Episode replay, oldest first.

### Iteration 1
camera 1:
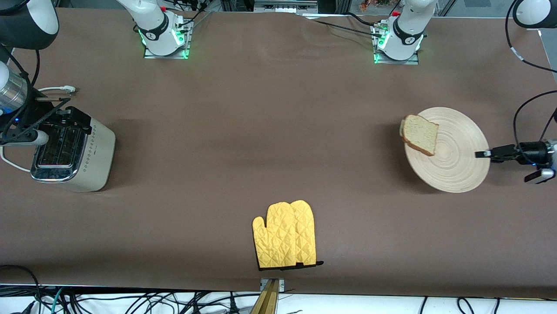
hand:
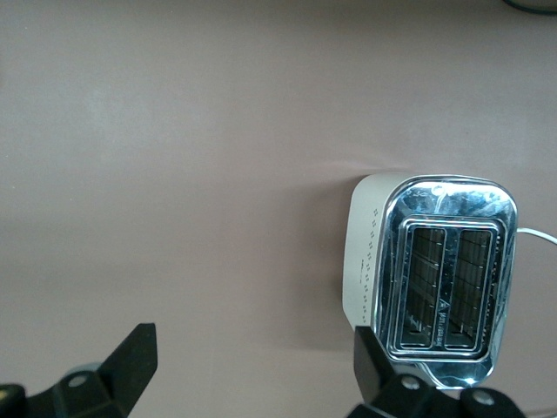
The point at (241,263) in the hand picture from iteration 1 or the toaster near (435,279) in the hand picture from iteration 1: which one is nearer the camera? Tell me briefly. Pretty sure it's the toaster near (435,279) in the hand picture from iteration 1.

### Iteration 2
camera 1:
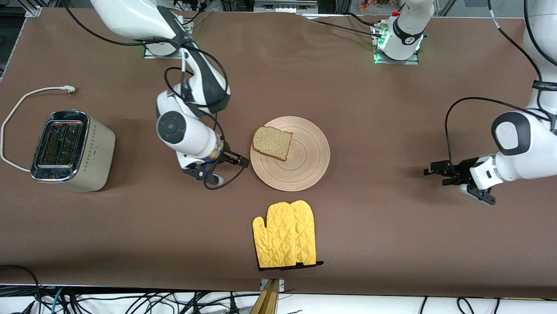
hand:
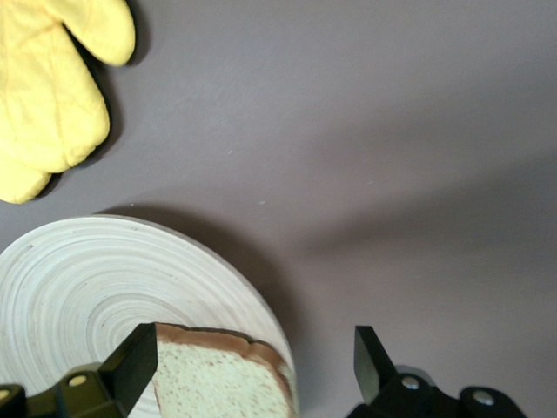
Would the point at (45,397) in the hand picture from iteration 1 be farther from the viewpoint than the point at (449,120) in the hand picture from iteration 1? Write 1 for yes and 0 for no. 0

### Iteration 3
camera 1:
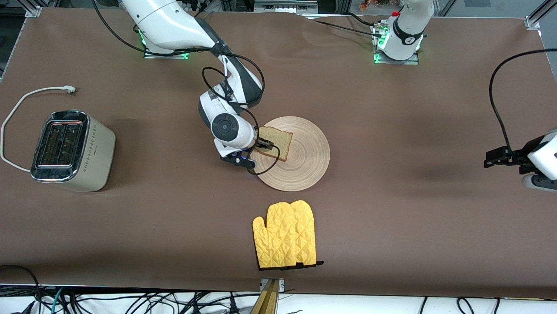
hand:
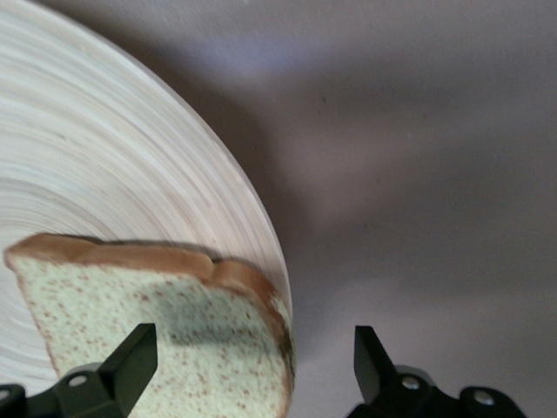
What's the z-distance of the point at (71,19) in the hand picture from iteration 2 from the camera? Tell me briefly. Looks like 0.232 meters.
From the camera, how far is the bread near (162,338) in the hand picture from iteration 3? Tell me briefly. Close to 0.161 meters.
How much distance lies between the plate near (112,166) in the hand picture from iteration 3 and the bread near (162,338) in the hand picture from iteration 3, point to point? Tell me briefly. Somewhere around 0.084 meters.
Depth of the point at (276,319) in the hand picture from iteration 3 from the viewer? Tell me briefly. Close to 0.147 meters.
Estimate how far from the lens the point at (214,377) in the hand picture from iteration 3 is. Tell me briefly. Maybe 0.167 meters.
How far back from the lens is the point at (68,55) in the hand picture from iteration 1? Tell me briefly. Roughly 0.494 meters from the viewpoint.
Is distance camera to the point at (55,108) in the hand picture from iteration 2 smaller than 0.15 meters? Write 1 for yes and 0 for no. 0
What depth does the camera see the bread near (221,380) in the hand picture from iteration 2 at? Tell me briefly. Estimated at 0.275 meters.
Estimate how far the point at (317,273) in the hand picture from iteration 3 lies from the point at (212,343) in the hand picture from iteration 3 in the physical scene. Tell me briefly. 0.070 meters or so.
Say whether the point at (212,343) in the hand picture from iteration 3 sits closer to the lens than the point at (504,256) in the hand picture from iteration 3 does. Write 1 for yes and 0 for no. 1
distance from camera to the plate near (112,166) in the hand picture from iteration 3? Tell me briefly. 0.147 meters or so.
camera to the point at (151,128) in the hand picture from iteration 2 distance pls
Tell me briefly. Around 0.271 meters.
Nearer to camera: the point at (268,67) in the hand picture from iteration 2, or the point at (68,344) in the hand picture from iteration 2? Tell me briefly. Should be the point at (268,67) in the hand picture from iteration 2.
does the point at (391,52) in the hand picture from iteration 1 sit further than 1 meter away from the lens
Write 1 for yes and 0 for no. 0
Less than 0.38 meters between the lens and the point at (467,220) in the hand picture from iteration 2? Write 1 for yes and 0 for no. 1
